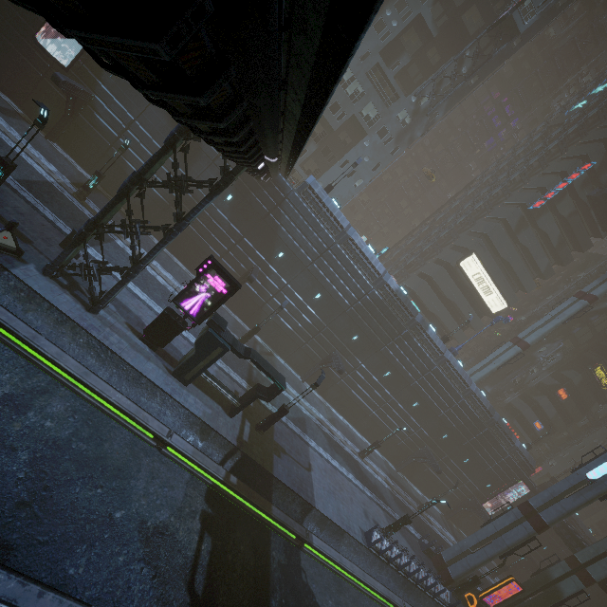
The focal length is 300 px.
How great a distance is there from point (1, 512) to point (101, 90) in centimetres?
2715

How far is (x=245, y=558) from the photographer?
45.8 ft

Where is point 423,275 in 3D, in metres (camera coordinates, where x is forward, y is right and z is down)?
(45.19, 17.86, -4.17)

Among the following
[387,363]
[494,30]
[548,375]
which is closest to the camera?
[387,363]

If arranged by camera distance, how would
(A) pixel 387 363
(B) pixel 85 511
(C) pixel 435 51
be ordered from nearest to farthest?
1. (B) pixel 85 511
2. (A) pixel 387 363
3. (C) pixel 435 51

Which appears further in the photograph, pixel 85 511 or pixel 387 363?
pixel 387 363

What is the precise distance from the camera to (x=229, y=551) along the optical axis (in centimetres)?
1357

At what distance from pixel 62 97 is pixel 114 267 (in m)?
18.0

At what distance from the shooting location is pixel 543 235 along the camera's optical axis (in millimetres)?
42531

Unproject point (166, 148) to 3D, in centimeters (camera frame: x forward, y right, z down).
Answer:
(1292, -584, -660)

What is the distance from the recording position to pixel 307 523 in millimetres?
18609

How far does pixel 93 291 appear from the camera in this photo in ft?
47.9

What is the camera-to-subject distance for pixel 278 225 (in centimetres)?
2725

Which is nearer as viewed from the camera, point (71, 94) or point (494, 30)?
point (71, 94)

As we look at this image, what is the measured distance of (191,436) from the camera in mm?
15789

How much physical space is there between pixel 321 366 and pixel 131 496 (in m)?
21.6

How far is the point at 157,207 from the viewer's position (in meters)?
26.2

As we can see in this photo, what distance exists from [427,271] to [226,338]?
36.1 metres

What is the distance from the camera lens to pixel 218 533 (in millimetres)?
13719

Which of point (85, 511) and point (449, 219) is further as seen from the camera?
point (449, 219)

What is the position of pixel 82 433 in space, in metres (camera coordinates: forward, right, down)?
(11.89, -8.68, 5.11)

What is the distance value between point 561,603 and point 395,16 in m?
62.1

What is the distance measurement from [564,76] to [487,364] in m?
63.2
